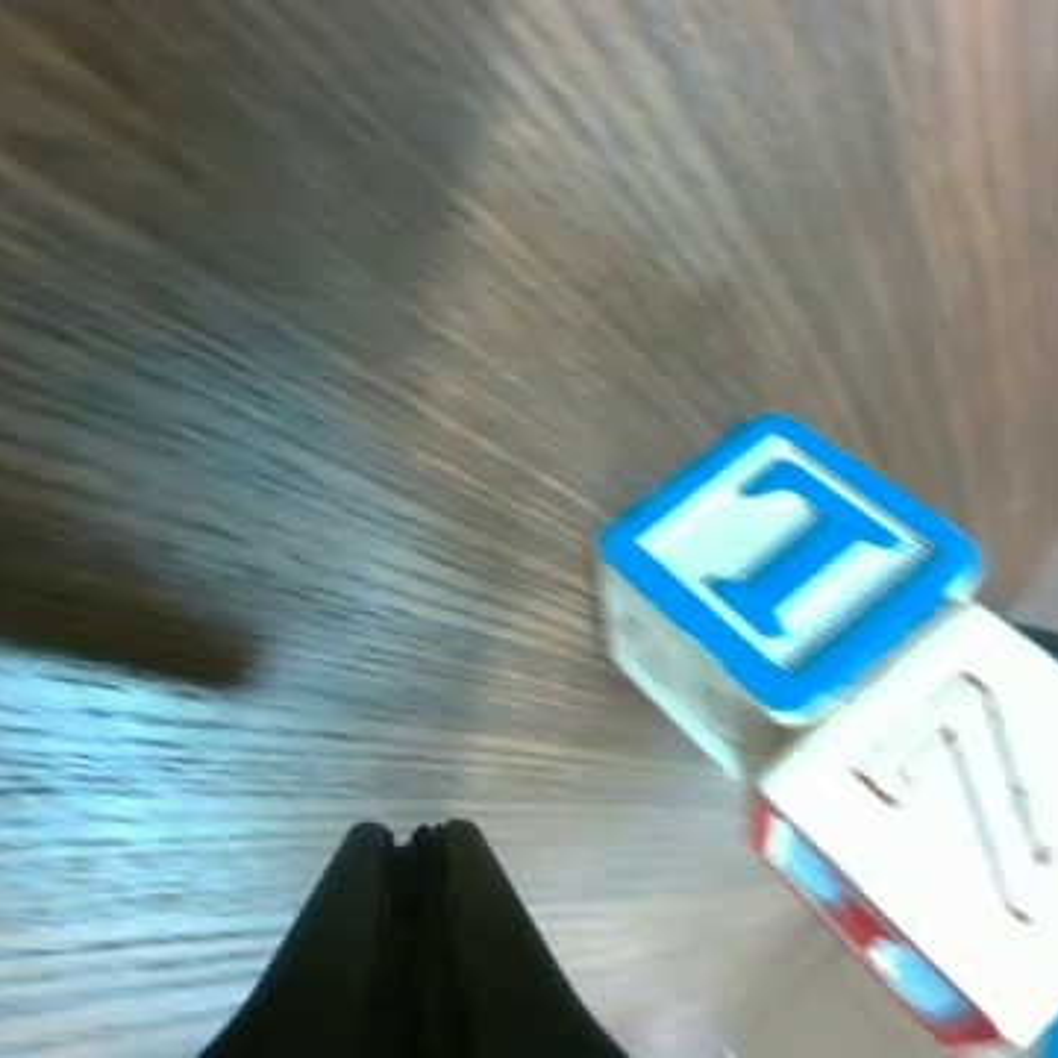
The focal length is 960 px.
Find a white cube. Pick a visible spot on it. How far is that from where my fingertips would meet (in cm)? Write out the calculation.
Where the fingertips would meet: pixel (410, 869), depth ≈ 9.5 cm
White cube: pixel (780, 562), depth ≈ 10.5 cm
Forward = object depth - fingertip depth = 10.5 - 9.5 = 1.0 cm
Right of the fingertips ≈ 4.1 cm
Down from the fingertips ≈ -3.0 cm
Total distance = sqrt(forward^2 + right^2 + down^2) = sqrt(1.0^2 + 4.1^2 + (-3.0)^2) = 5.2 cm
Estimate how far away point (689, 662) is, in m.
0.108
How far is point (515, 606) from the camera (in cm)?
11.3
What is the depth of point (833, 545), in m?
0.104
